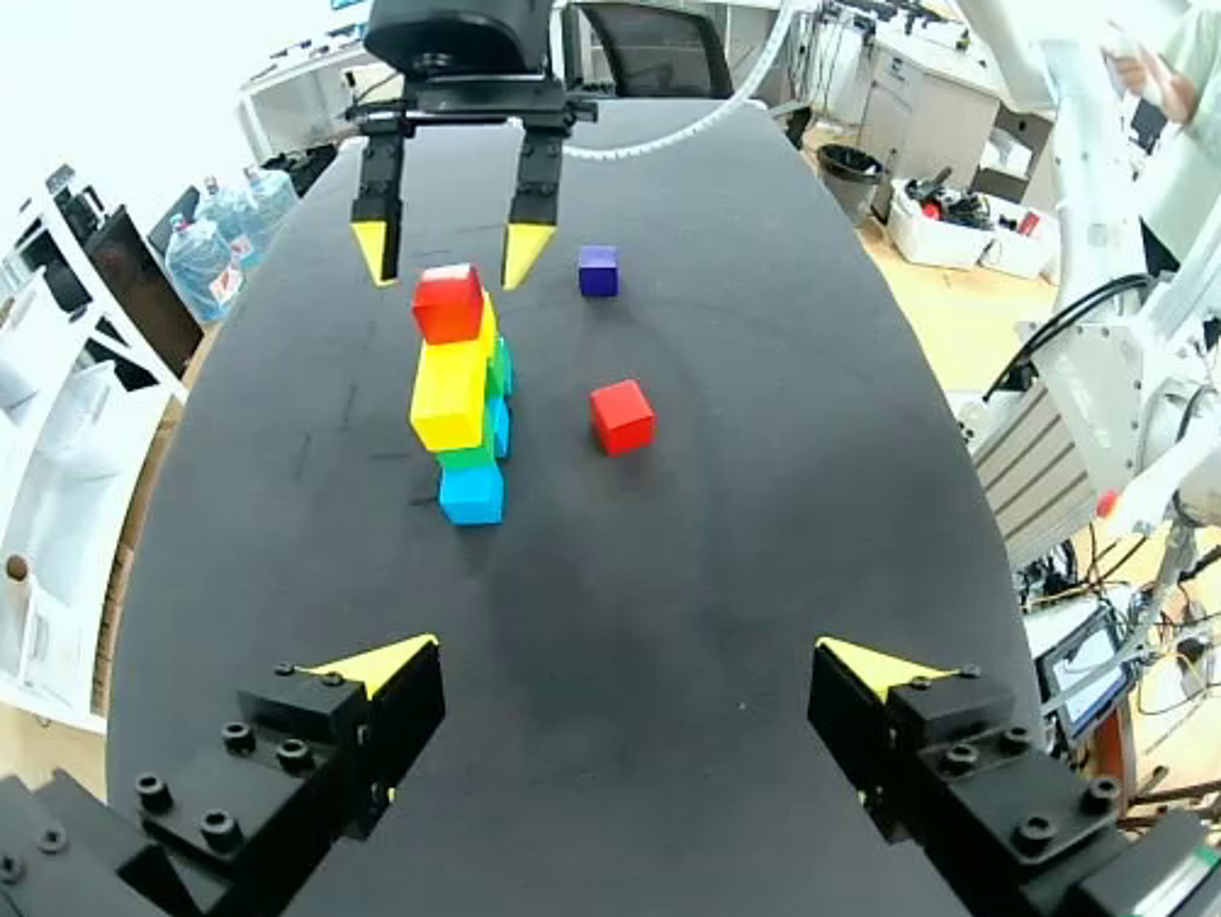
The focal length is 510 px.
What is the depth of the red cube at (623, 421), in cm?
31.0
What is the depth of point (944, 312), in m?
1.503
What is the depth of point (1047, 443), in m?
0.473
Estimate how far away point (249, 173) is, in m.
1.454
